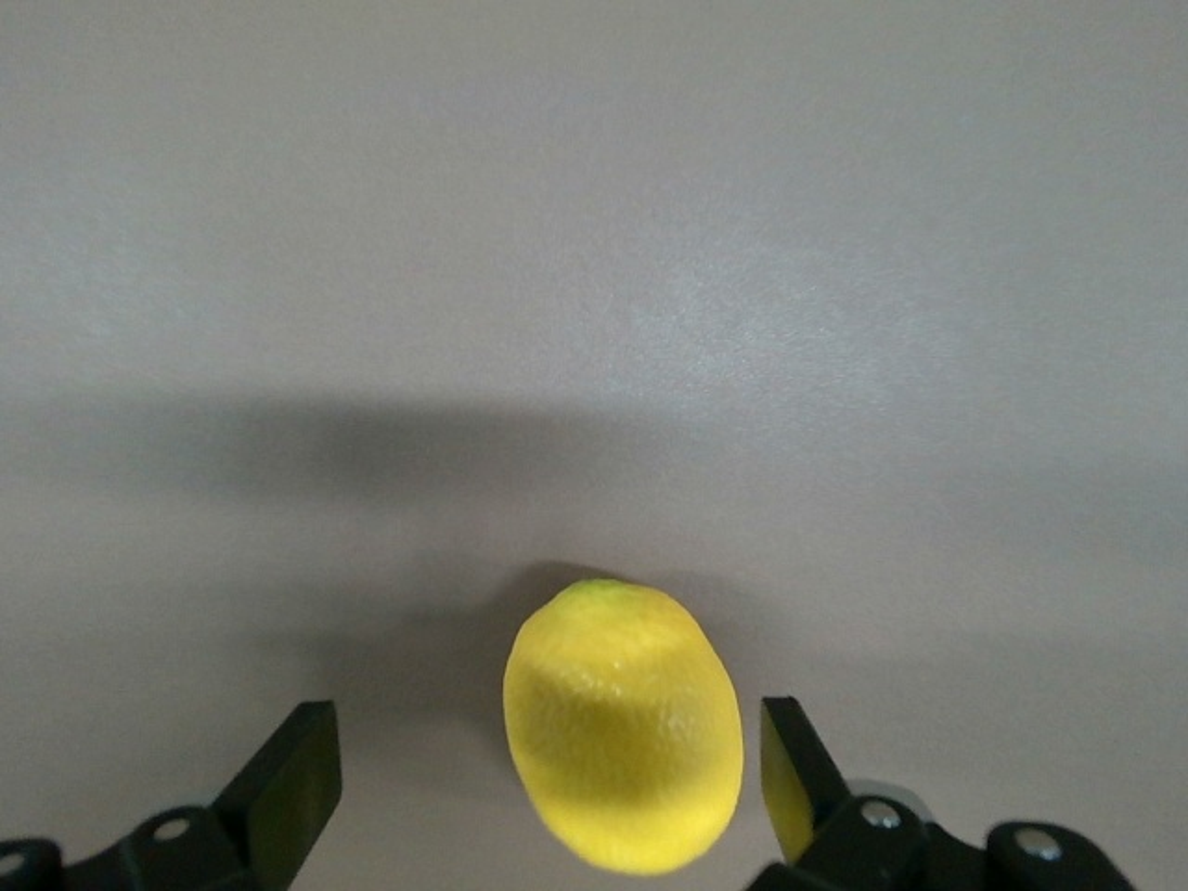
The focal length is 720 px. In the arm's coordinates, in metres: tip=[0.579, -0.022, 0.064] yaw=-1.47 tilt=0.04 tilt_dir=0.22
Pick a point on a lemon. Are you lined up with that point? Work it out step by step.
Lemon: at (620, 704)
Spot straight below the gripper: (554, 684)
Offset right in the image ≈ 0.016 m
Offset up in the image ≈ -0.004 m
Image right, in the arm's axes = (cos(yaw), sin(yaw)) = (cos(-1.47), sin(-1.47)) = (0.101, -0.995)
Image up, in the arm's axes = (-sin(yaw), cos(yaw)) = (0.995, 0.101)
Move = offset right × image right + offset up × image up = 0.016 × (0.101, -0.995) + (-0.004) × (0.995, 0.101) = (-0.002, -0.016) m
Goal = tip + move = (0.579, -0.022) + (-0.002, -0.016) = (0.577, -0.038) m
Length of the move = √((-0.002)² + (-0.016)²) = 0.016 m
Lined up (within 0.02 m)? 0.016 < 0.02, so yes
